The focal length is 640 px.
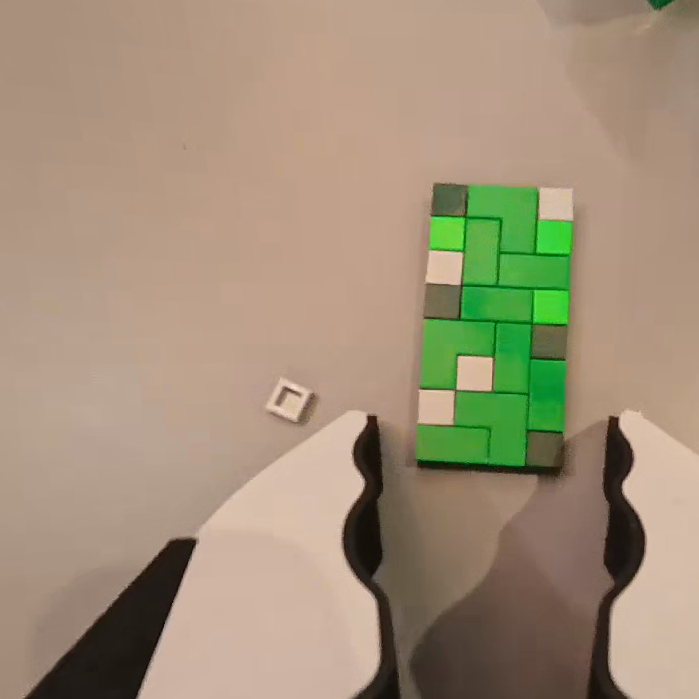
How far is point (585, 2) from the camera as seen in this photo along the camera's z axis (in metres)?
0.168

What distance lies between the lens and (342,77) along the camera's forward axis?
0.577 ft

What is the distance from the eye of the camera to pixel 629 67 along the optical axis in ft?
0.526

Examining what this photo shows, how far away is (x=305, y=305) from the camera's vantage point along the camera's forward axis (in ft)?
0.525

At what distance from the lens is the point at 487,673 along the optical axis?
4.94 inches

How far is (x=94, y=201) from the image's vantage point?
17.9cm

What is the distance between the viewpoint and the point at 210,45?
0.609 ft

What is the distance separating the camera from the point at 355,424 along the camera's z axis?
0.122 meters
